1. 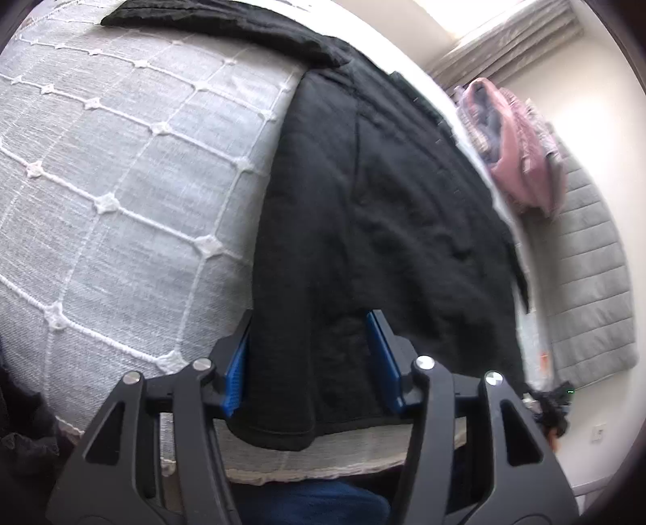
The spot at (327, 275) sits 15 cm from the camera.
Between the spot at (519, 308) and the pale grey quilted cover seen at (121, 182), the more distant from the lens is the spot at (519, 308).
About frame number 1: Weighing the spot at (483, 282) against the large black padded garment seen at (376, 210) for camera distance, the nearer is the large black padded garment seen at (376, 210).
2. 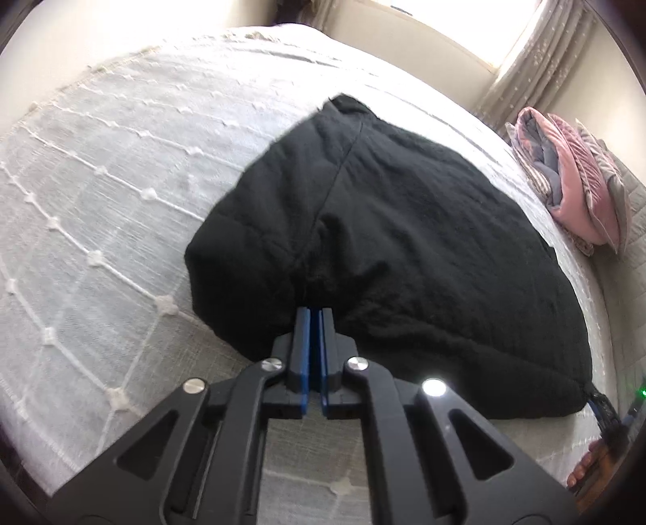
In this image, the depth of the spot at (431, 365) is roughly 12 cm.
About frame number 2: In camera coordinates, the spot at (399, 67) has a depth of 174 cm.
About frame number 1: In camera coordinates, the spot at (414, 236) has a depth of 24 cm.
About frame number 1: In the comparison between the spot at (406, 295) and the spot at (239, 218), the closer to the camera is the spot at (239, 218).
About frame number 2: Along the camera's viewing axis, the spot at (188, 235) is 15 cm out.
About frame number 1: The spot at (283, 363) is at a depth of 9 cm.
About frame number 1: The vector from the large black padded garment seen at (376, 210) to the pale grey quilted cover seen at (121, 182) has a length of 20 cm.
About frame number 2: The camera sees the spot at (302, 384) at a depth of 7 cm.
